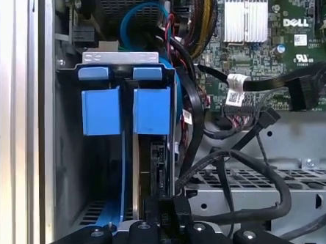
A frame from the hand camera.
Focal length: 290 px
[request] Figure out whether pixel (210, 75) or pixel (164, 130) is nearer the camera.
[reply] Of pixel (164, 130) and pixel (210, 75), nearest the camera position is pixel (164, 130).
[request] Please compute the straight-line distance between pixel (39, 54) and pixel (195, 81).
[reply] Between pixel (39, 54) and pixel (195, 81), the distance is 0.123 m.
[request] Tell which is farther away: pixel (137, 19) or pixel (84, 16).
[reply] Of pixel (137, 19) and pixel (84, 16), the one sitting further away is pixel (137, 19).
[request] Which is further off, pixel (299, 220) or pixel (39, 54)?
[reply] Depth comparison of pixel (299, 220) and pixel (39, 54): the farther is pixel (299, 220).
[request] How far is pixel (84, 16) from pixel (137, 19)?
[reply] The distance from pixel (84, 16) to pixel (137, 19) is 0.057 m.
